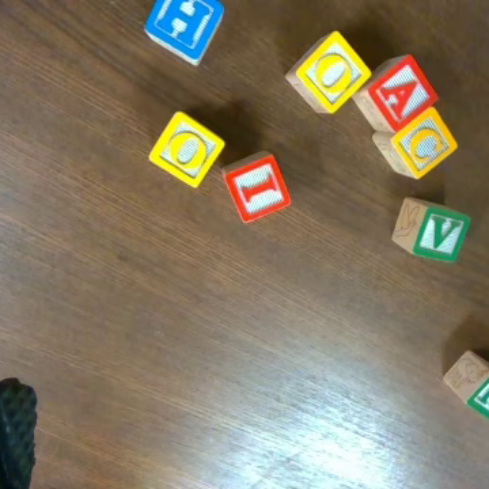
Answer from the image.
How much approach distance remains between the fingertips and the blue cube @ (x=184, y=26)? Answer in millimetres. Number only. 173
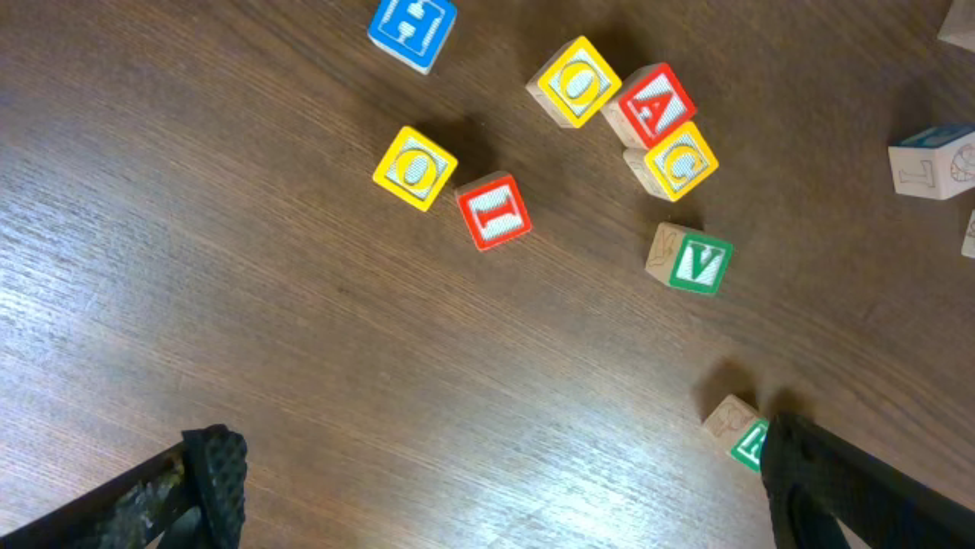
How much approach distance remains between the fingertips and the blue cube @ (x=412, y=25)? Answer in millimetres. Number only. 172
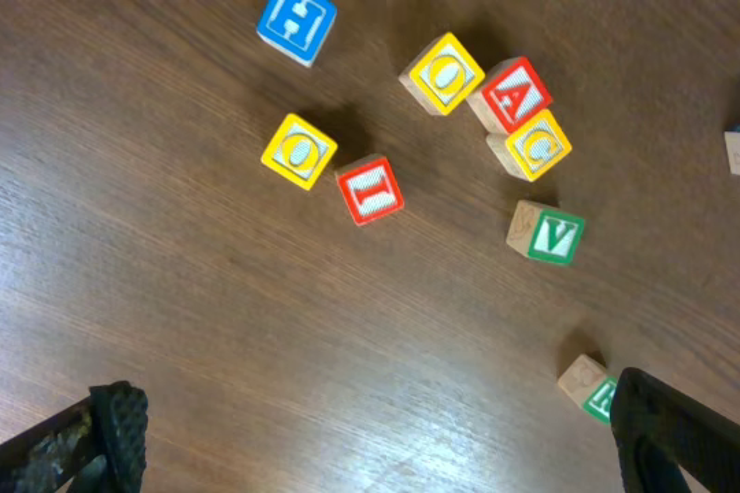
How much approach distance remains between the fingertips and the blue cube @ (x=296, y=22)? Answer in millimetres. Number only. 172
